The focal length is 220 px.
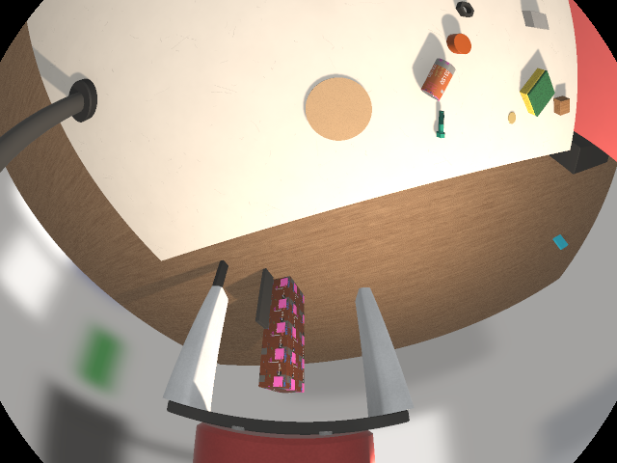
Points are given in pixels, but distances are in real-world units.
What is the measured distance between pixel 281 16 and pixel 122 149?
0.37 meters

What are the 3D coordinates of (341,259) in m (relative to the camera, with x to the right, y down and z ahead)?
(0.278, 0.238, 1.809)

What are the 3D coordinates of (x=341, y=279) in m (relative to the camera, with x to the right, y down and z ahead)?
(0.310, 0.445, 1.994)

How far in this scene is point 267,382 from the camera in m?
1.27

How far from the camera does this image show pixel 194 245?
476 millimetres

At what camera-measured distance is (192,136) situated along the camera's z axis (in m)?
0.31

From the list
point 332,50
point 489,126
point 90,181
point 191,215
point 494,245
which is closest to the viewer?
point 332,50

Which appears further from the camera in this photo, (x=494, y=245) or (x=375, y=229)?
(x=494, y=245)

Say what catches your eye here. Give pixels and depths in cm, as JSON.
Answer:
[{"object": "cylinder", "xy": [459, 43], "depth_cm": 17.9}, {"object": "battery", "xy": [438, 79], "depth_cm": 21.9}, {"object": "coin", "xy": [511, 118], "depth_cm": 25.4}, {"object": "bolt", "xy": [441, 125], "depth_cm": 28.3}, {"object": "coaster", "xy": [338, 109], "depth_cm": 28.5}]

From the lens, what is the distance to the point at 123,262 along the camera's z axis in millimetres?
1892

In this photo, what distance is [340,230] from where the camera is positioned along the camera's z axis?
1587 millimetres

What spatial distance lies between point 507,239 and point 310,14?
2680 mm

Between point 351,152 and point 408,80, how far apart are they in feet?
0.50

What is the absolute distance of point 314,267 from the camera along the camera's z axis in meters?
1.87

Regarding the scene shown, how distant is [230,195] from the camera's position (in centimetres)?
38.8

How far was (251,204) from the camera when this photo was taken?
1.319 ft

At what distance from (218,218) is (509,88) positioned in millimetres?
641

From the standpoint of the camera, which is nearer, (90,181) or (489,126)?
(489,126)
